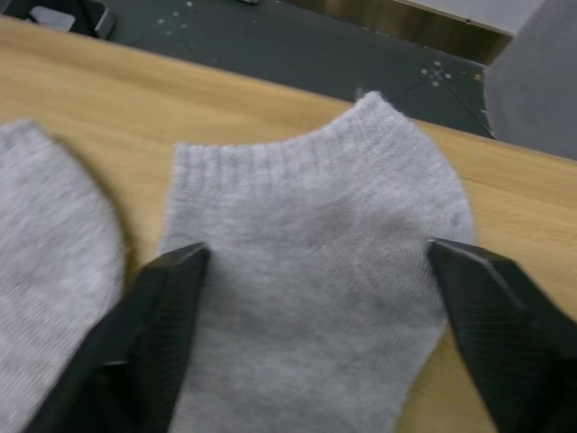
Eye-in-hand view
Input: What's the depth of the outermost grey sock at (315, 234) in this frame (inches)?
Output: Roughly 4.2 inches.
Input: Depth reading at the point at (87, 65) (inches)?
Output: Roughly 5.4 inches.
Input: what depth is the point at (496, 242) at
Use inches.
Output: Roughly 4.6 inches.
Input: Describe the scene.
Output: Grey knitted fabric pieces with a ribbed edge, resembling socks, lie on a light wooden surface. Two dark gripper fingers reach in from the lower left and lower right. Behind the wood is a dark surface with small light specks, and a smooth grey shape is at the upper right.
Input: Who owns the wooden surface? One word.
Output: Unknown
Input: Need depth of the point at (169, 171) from the camera. Use inches.
Output: Roughly 4.7 inches.
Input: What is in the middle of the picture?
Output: Grey ribbed knit fabric, likely a sock
